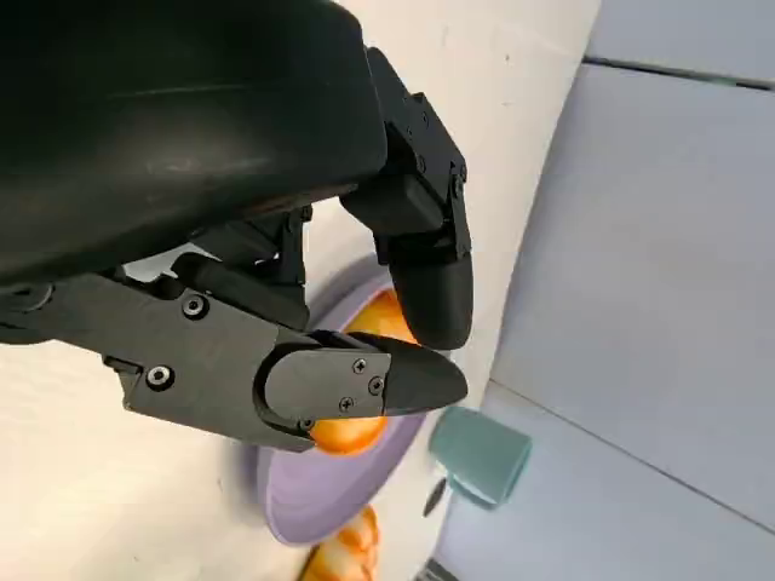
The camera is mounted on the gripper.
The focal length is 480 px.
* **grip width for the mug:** 100 mm
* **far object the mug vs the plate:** the mug
